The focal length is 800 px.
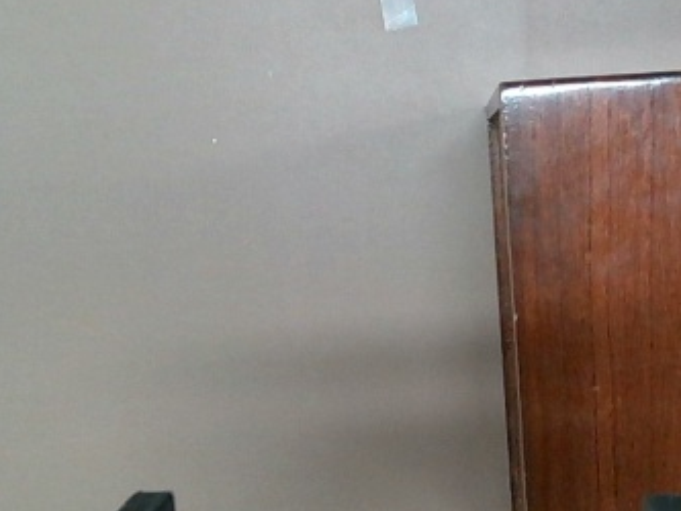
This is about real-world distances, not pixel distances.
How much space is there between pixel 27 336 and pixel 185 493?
168mm

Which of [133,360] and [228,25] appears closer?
[228,25]

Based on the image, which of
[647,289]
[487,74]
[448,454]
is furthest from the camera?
[448,454]

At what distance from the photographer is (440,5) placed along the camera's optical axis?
56.3cm

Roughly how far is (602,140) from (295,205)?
284mm

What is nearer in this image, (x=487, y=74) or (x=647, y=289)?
(x=647, y=289)

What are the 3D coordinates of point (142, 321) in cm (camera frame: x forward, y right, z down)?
(62.5, -14.5, 4.9)

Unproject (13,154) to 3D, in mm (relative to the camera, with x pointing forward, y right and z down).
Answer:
(622, -238, -76)

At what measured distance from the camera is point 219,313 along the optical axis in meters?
0.62

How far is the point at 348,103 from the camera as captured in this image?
0.58 meters

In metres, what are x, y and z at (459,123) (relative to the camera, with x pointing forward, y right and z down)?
(0.572, 0.087, -0.097)

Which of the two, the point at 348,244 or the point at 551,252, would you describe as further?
the point at 348,244

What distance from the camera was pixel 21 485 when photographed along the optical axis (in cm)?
65.6

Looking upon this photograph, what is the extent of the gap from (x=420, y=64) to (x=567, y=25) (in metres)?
0.11

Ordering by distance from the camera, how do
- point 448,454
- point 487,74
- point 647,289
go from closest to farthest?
point 647,289, point 487,74, point 448,454

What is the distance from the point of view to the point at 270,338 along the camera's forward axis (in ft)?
2.01

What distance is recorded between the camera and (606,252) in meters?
0.37

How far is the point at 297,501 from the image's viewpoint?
2.059 feet

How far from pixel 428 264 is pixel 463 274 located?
1.06 inches

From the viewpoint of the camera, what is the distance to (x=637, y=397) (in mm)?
374

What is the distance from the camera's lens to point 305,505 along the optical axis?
2.058ft

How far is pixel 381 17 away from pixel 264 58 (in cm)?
9.0

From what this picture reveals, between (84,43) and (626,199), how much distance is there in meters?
0.42
